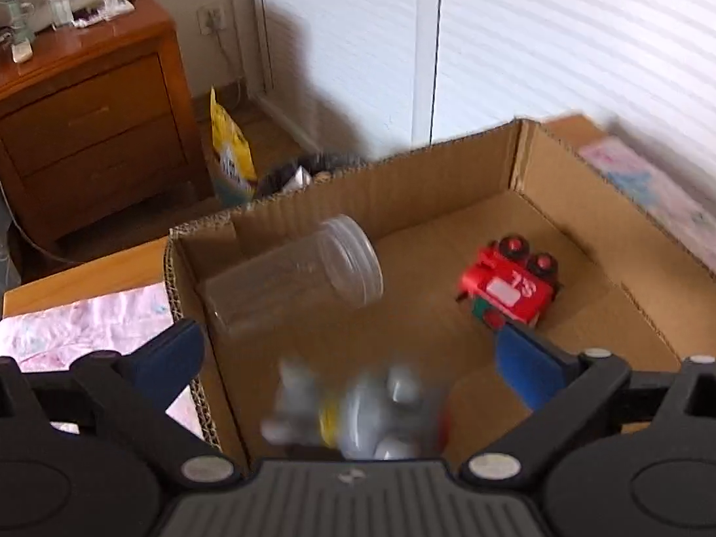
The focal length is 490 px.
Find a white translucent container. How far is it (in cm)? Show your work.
Pixel: (329, 271)
Edges: (212, 320), (374, 250)
Apparent size = sqrt((374 - 212)^2 + (320 - 250)^2) = 176 px
Physical size: about 9.1 cm
Distance from the camera = focal length * physical size / apparent size = 490 * 9.1 / 176 = 25.3 cm
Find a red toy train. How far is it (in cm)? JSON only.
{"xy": [511, 282], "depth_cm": 25.5}
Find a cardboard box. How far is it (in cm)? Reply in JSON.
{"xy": [638, 294], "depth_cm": 26.0}
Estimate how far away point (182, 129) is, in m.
1.054
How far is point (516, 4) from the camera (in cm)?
57.1
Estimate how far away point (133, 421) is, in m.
0.069
